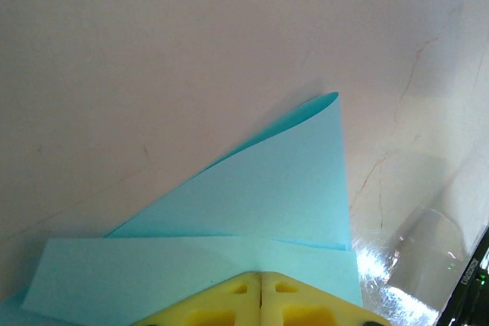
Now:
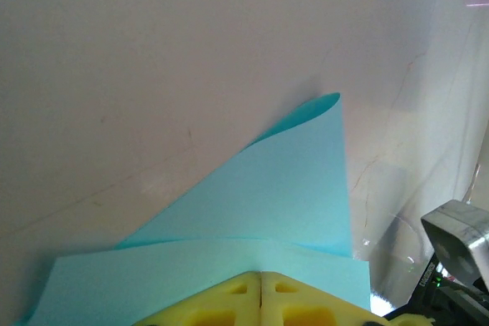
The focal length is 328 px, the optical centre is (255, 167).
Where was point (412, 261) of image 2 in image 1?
[453, 257]
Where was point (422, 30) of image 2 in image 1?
[433, 14]
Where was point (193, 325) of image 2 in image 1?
on the gripper
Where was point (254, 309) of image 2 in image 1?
on the gripper
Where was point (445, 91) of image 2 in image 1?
[471, 74]
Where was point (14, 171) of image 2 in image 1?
out of view
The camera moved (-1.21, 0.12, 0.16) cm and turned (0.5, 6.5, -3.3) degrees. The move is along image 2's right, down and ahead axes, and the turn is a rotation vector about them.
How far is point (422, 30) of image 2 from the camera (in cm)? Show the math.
In image 1: (433, 14)
Lens distortion: small
With the camera's turn undone = (433, 14) rotated by (-0.5, -6.5, 3.3) degrees = (395, 34)
Shift in x = 395 − 422 = -27 px
Pixels from centre = 395 − 255 = 140 px
Depth = (focal length × move right − pixels from centre × move ahead) ÷ shift = (328 × (-1.21) − 140 × 0.16) ÷ (-27) = (-396.88 − 22.4) ÷ (-27) = -419.28 ÷ (-27) = 15.5 cm
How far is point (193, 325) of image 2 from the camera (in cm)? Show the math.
In image 1: it moves with the camera, so can't triangulate
Estimated depth ≈ 7.0 cm
